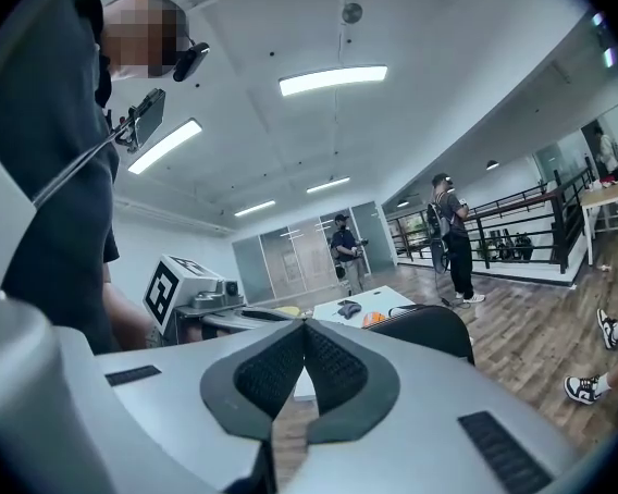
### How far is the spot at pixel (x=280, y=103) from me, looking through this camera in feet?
approx. 7.0 feet

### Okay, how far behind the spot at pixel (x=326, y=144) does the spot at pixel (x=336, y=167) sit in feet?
approx. 3.5 feet

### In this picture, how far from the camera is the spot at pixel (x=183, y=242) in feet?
approx. 12.1 feet

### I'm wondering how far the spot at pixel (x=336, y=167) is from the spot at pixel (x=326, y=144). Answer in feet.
approx. 3.8 feet

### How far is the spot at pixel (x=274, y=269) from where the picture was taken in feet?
approx. 17.3 feet

